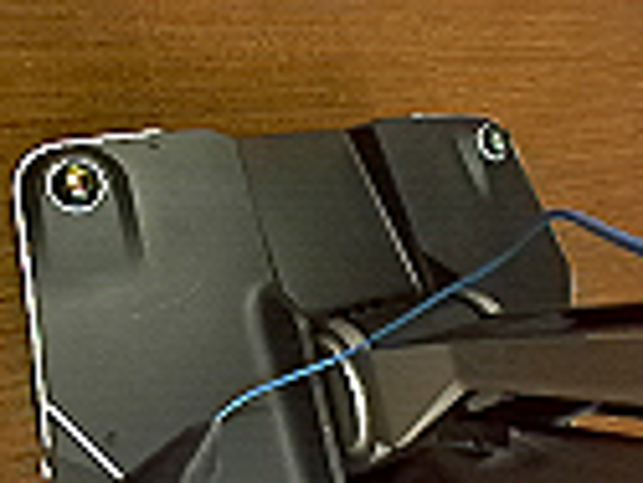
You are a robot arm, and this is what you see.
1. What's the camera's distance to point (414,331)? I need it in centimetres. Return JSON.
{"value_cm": 40.9}
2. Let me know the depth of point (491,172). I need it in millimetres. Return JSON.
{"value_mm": 664}
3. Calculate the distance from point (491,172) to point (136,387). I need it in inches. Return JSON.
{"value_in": 20.7}
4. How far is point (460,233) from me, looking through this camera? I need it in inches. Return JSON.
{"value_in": 23.8}
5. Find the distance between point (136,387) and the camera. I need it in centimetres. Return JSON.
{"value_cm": 39.9}
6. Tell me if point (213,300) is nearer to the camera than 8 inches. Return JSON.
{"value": false}
